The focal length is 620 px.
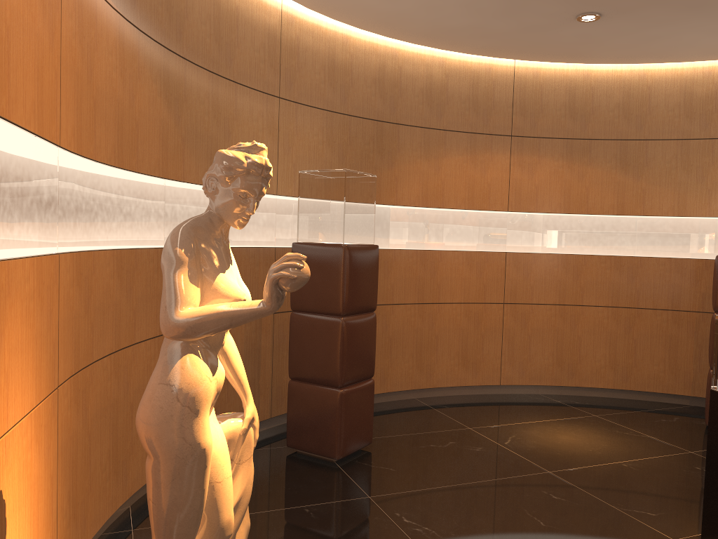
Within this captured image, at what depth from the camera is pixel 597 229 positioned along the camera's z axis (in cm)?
624

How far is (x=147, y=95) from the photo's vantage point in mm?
3386

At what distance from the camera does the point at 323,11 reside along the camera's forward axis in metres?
4.89

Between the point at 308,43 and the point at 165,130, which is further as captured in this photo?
the point at 308,43

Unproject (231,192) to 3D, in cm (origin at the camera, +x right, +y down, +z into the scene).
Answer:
(-39, -24, 190)

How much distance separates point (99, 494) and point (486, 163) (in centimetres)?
454

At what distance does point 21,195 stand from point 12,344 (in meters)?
0.46

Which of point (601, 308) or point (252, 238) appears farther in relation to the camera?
point (601, 308)

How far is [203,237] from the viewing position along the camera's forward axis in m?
1.88

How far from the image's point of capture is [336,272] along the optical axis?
164 inches

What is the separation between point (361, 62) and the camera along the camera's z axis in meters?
5.43

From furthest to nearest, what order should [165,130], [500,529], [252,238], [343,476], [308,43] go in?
[308,43] → [252,238] → [343,476] → [165,130] → [500,529]

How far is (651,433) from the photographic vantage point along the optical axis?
204 inches

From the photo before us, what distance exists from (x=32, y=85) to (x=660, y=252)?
5.78 metres

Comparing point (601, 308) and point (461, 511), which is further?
point (601, 308)

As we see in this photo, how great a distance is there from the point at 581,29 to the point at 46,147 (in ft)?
14.4

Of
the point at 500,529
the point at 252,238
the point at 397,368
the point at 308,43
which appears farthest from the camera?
the point at 397,368

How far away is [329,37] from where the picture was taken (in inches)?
204

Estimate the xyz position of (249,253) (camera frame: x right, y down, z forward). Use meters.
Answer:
(-0.81, -0.12, 4.58)

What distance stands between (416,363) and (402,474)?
194 centimetres

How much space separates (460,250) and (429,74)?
1.70 metres

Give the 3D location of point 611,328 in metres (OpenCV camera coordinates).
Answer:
(2.55, 0.59, 6.26)

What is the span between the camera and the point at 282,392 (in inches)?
197
